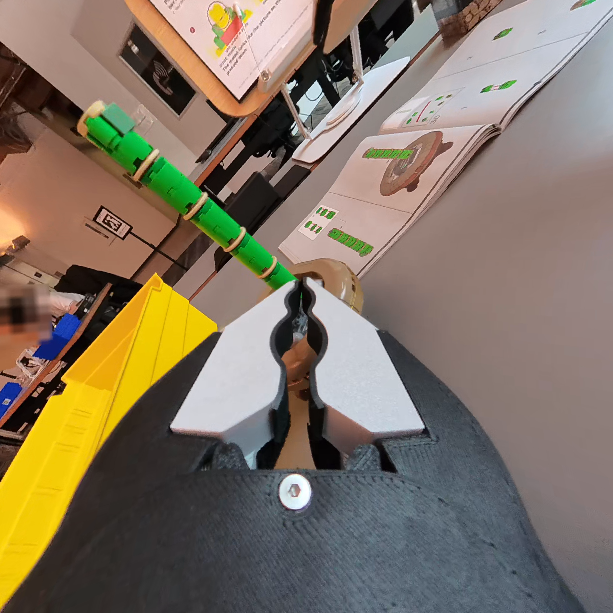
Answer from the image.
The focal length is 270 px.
<question>Between the tall green lego stalk at (191, 203) and the spot at (322, 297), how far is it (centimetres)?</question>
<answer>approx. 8.2 cm</answer>
<question>How far is the tall green lego stalk at (191, 203) from me, looking through this camera (centimetres)?</question>
<answer>approx. 13.3 cm</answer>
<question>I'm trying to figure out if the spot at (456, 302) or the yellow bin at (104, 383) is closer to the camera. Which?</question>
<answer>the spot at (456, 302)</answer>
<question>How far off is the yellow bin at (104, 383) from the spot at (39, 479) (centimetres)?</question>
<answer>approx. 12.6 cm</answer>
<question>Under 30 cm from the camera, the booklet at (398, 200)?</question>
<answer>yep</answer>
<question>In this image, which is closer: the spot at (161, 94) or the spot at (322, 297)?</question>
<answer>the spot at (322, 297)</answer>
